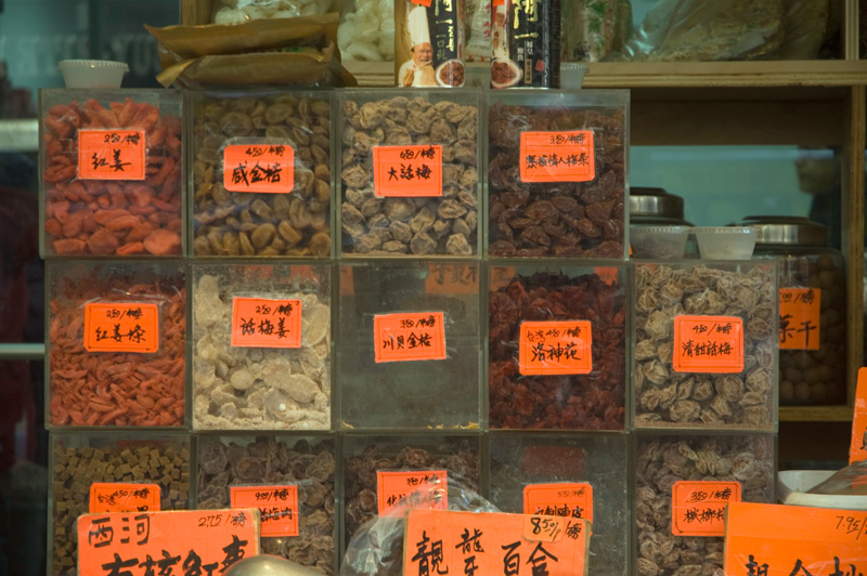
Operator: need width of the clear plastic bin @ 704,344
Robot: 0.19 m, roughly.
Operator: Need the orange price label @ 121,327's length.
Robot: I'd put the orange price label @ 121,327 at 0.10 m.
